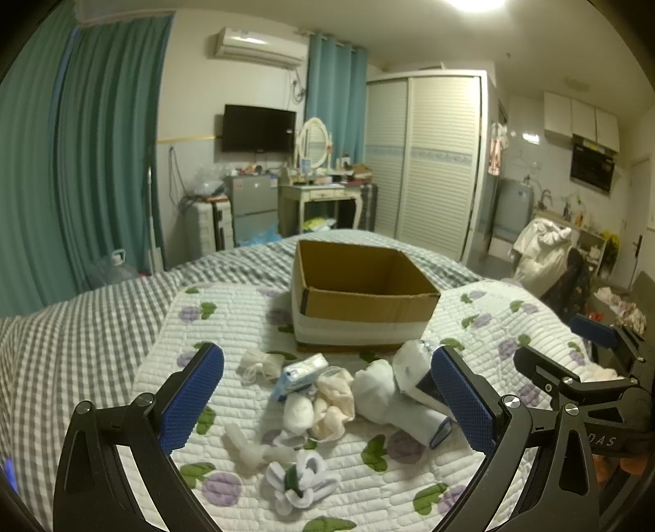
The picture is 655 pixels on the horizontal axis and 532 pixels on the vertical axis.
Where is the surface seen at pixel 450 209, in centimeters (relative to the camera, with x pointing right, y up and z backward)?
(119.6, 63.2, -216.3)

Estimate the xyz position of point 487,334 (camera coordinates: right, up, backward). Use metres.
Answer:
(0.293, -0.108, -0.381)

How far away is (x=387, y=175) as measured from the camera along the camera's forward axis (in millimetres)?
2607

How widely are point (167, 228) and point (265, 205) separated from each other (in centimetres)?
84.6

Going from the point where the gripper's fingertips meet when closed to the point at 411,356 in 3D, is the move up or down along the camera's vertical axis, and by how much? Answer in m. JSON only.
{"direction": "down", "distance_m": 0.054}

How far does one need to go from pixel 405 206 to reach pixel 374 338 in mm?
2454

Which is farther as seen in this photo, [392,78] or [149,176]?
[392,78]

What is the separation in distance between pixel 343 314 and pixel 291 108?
2411 millimetres

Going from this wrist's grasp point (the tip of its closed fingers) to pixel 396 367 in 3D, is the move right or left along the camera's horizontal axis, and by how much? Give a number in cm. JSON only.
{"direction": "right", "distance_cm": 8.1}

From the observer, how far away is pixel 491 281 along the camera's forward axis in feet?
1.829

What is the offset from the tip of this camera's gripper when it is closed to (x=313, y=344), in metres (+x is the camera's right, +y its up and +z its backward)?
(-0.017, -0.065, -0.225)

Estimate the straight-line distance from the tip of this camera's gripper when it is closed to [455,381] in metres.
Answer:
0.069

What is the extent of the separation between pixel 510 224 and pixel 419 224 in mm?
1427

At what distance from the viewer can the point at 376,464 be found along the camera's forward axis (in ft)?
0.686

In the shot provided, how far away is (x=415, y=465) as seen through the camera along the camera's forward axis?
205 mm

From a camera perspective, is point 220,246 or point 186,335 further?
point 220,246

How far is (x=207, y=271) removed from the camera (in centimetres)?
50.6

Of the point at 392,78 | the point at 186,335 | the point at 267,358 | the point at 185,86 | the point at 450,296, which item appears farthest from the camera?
the point at 392,78

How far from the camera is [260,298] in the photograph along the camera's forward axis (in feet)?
1.494

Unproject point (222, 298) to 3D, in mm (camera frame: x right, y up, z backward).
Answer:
(-190, -43, -436)

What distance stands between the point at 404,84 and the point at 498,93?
1084 mm

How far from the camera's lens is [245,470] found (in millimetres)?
201

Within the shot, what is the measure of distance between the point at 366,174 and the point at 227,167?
136.9 cm

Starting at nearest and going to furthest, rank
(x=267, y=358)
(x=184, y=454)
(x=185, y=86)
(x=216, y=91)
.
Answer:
(x=184, y=454), (x=267, y=358), (x=185, y=86), (x=216, y=91)

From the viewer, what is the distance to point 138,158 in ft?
4.646

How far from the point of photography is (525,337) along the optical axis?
33.0 centimetres

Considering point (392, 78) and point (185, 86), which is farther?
point (392, 78)
